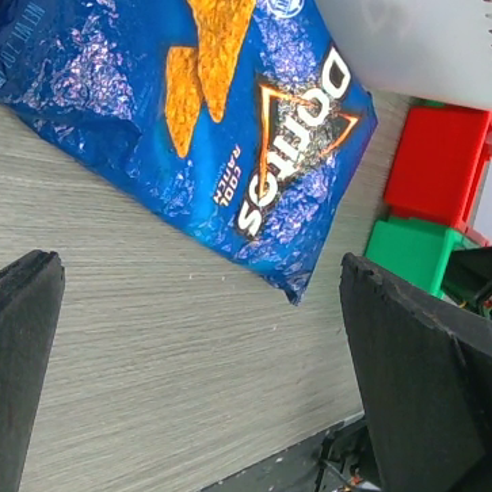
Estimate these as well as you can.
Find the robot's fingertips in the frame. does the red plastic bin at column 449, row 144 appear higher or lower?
The red plastic bin at column 449, row 144 is higher in the frame.
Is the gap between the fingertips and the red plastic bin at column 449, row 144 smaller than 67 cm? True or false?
True
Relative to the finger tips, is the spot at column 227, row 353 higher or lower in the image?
In the image, the spot at column 227, row 353 appears lower than the finger tips.
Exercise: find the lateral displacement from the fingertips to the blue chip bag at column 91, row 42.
From here, 4.3 cm to the left.
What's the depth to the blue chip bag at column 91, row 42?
About 21.1 cm.
